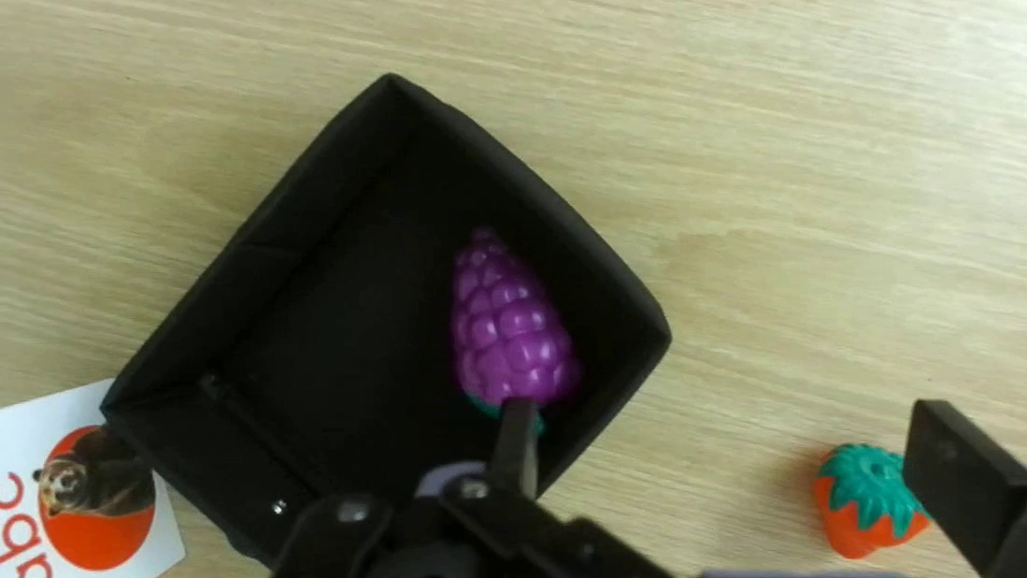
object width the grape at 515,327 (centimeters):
4
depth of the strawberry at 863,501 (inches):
10
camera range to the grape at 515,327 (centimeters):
26
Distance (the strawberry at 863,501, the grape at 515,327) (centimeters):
15
